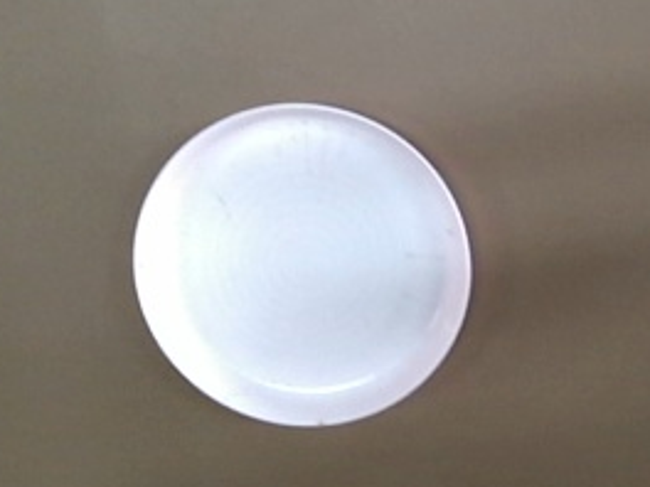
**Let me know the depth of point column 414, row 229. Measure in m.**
roughly 0.533 meters

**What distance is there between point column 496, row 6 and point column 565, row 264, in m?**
roughly 0.149 meters

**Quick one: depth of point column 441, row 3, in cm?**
roughly 50.2 centimeters

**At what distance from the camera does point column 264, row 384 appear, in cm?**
roughly 56.6 centimeters

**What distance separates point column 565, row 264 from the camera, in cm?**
roughly 53.0 centimeters

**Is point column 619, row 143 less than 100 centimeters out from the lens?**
yes

